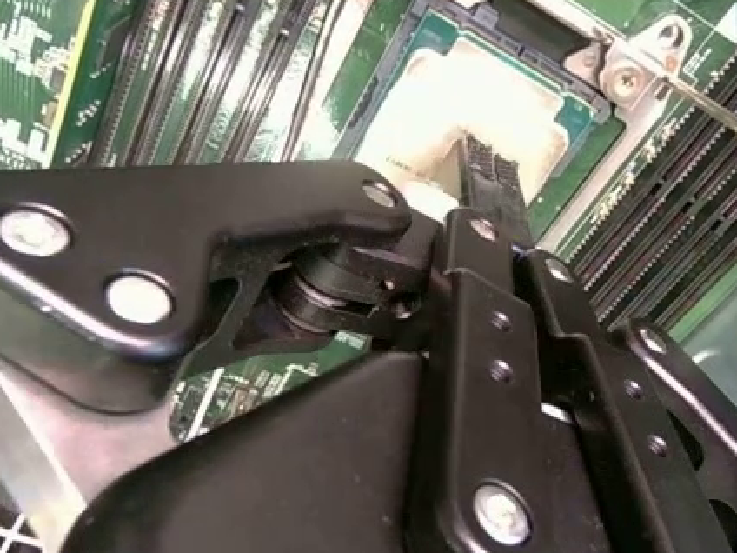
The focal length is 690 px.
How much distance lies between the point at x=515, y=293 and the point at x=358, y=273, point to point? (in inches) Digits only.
1.3
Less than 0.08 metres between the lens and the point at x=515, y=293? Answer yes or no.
no
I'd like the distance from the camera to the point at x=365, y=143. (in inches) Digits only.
6.5
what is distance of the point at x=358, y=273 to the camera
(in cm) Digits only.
11.4
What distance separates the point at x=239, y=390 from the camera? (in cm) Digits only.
21.9
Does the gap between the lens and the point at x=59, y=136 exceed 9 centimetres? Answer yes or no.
yes
